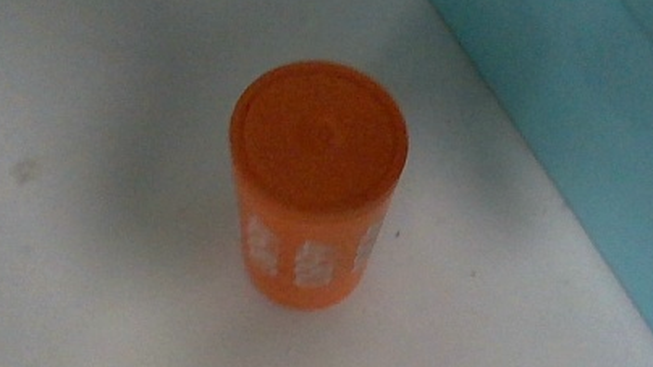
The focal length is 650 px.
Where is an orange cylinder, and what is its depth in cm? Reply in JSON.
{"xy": [317, 131], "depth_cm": 16.7}
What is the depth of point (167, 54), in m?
0.256
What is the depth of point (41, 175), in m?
0.235
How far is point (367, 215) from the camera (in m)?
0.165
